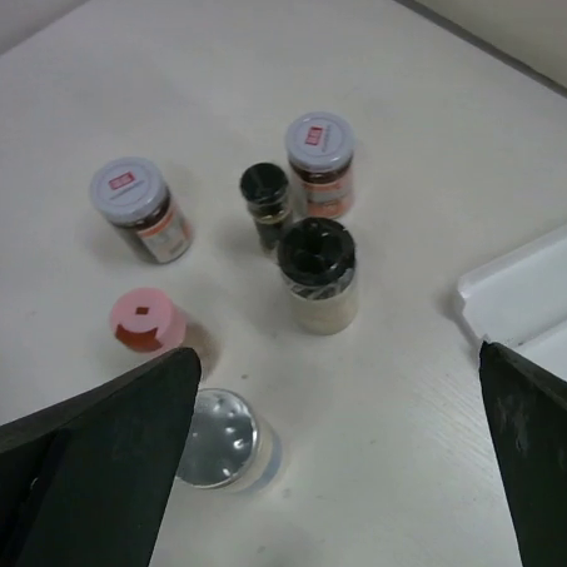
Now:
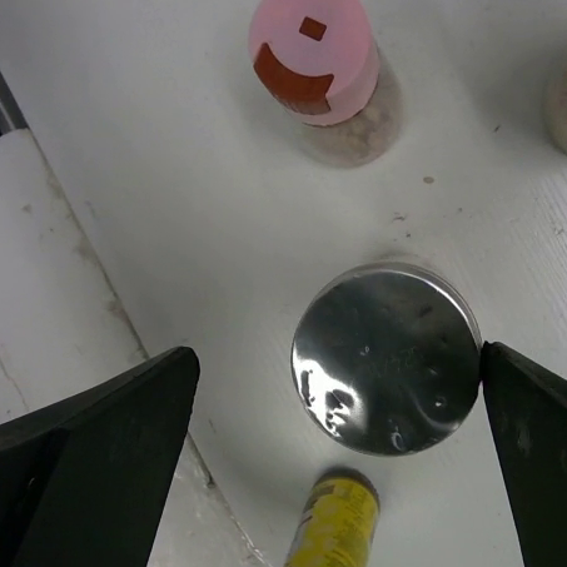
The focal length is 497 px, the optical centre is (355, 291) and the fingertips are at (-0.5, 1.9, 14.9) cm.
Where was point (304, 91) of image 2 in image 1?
[144, 339]
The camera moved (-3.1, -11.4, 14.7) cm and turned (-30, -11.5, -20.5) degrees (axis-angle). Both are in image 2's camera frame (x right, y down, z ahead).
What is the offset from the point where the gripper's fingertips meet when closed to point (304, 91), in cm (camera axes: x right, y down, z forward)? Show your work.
In image 1: (144, 339)
Lens distortion: small
Without the rotation = (144, 339) rotated by (30, 11.5, 20.5) degrees = (281, 8)
Disparity in y = 8 − 91 = -83 px
Pixels from centre = 8 − 291 = -283 px
Depth = (focal length × move down − pixels from centre × move ahead) ÷ disparity = (497 × (-11.4) − (-283) × 14.7) ÷ (-83) = (-5665.8 − (-4160.1)) ÷ (-83) = -1505.7 ÷ (-83) = 18.1 cm
Right of the camera = (x − centre x) × depth ÷ focal length = (304 − 355) × 18.1 ÷ 497 = -1.9 cm
Down from the camera = (y − centre y) × depth ÷ focal length = (91 − 291) × 18.1 ÷ 497 = -7.3 cm
From the fingertips = (right, down, depth) − fingertips = (-1.9, -7.3, 18.1) − (-0.5, 1.9, 14.9) = (-1.4, -9.2, 3.2) cm
Between the fingers? no
